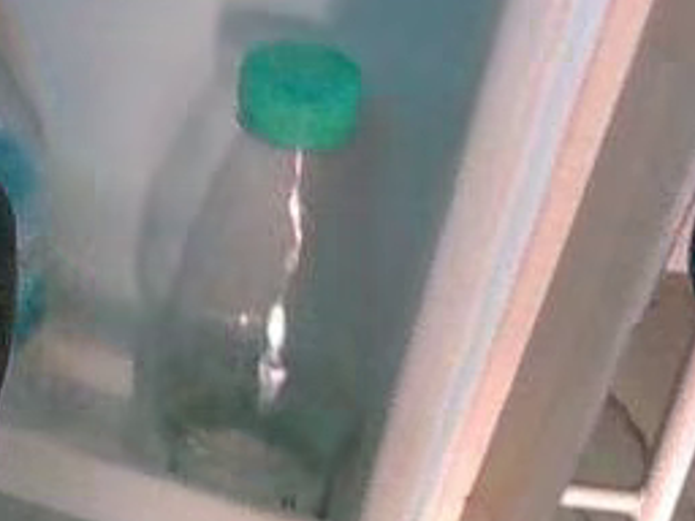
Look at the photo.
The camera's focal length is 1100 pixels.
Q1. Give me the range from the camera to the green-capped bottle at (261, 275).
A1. 305 mm

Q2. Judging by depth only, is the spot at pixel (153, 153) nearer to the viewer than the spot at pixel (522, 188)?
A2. no

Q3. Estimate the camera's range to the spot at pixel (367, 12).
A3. 265 mm

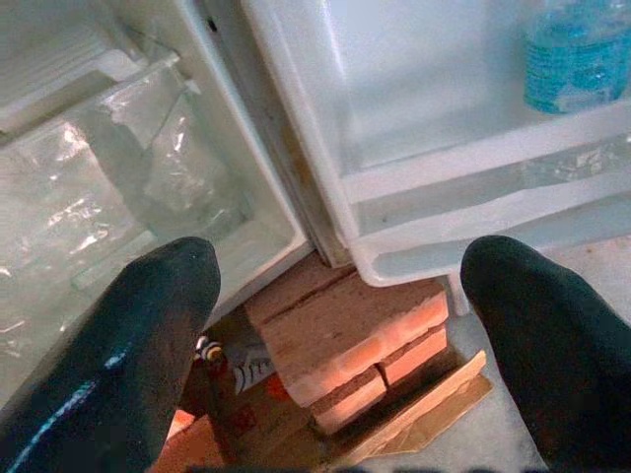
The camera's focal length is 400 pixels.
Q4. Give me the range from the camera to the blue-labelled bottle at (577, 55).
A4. 250 mm

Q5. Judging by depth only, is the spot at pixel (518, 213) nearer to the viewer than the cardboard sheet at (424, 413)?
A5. yes

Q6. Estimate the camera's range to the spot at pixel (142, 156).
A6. 437 mm

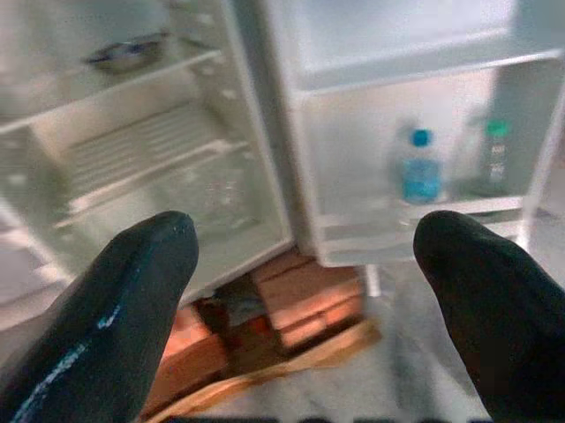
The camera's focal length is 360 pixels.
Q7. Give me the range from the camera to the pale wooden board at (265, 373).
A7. 831 mm

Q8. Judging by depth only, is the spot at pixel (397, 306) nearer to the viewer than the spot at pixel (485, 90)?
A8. no

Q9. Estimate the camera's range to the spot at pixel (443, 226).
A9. 88 mm

